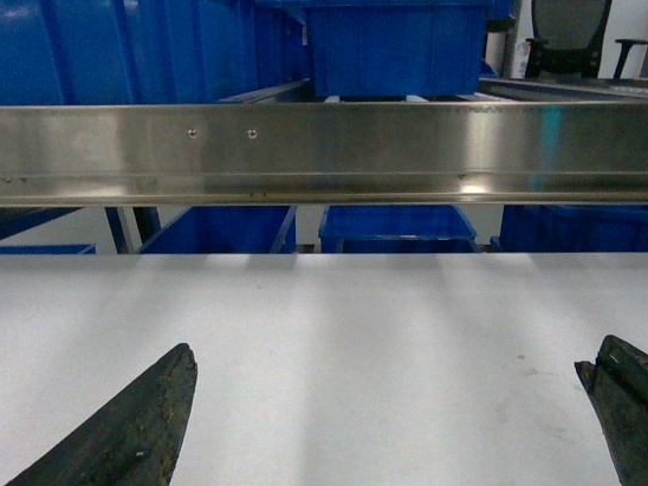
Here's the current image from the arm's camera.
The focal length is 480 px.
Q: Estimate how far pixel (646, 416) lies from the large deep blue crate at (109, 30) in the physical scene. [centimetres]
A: roughly 50.6 centimeters
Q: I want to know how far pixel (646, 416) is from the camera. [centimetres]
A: roughly 8.1 centimeters
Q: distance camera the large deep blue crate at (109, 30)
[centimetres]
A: roughly 45.5 centimeters
